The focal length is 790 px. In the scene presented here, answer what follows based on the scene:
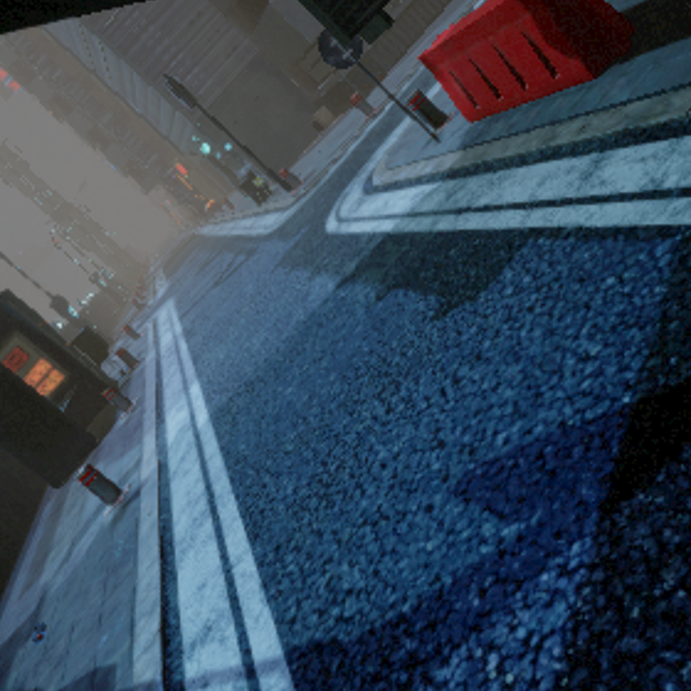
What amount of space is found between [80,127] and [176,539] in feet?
152

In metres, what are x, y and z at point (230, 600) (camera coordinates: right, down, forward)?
(-0.70, 1.52, 4.91)

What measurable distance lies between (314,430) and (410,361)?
3.27ft

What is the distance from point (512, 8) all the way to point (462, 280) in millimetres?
2460

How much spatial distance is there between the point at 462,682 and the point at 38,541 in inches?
425

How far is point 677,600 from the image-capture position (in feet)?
7.86

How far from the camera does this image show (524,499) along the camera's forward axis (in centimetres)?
329

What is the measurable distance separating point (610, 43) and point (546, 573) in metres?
4.62

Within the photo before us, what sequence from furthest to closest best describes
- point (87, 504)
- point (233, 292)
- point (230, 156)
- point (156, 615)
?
point (230, 156)
point (233, 292)
point (87, 504)
point (156, 615)

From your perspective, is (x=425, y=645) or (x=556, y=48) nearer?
(x=425, y=645)

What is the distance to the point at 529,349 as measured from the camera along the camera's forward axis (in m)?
4.11

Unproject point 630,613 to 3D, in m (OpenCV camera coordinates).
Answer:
(0.85, 0.79, 2.50)

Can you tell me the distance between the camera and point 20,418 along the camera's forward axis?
13989mm

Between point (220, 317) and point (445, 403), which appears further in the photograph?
point (220, 317)

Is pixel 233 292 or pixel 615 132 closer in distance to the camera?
pixel 615 132

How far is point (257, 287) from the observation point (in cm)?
1267

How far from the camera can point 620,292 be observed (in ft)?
12.4

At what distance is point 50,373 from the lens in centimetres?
1739

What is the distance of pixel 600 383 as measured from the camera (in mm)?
3414

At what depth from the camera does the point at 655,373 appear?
3174 millimetres

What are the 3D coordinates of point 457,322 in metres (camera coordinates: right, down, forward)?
(0.71, -0.17, 5.11)

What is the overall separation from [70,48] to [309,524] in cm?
3007

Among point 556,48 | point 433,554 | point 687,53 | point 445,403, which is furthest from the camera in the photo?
point 556,48
